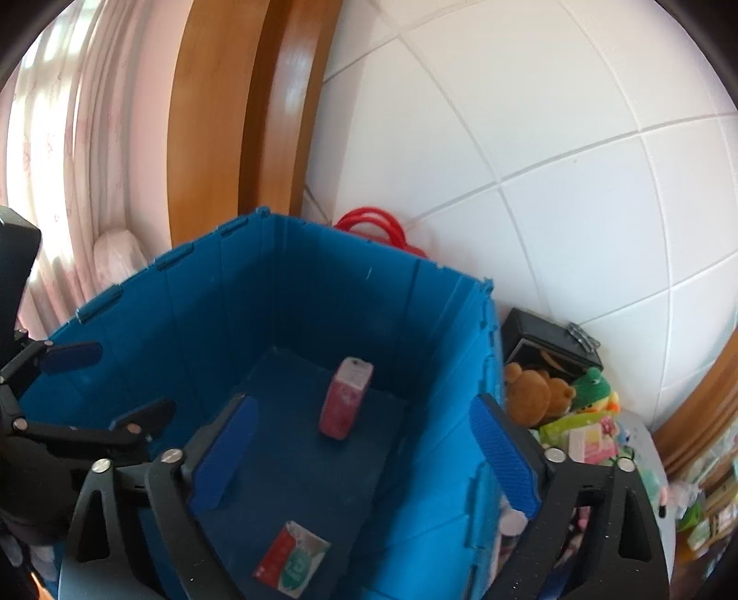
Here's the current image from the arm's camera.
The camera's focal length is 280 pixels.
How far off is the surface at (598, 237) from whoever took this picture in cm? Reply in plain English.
Estimated at 47 centimeters.
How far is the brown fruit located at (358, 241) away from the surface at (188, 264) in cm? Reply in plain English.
This photo doesn't show any brown fruit.
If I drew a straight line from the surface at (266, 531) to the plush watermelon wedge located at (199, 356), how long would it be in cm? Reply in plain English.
This image doesn't seem to have a plush watermelon wedge in it.
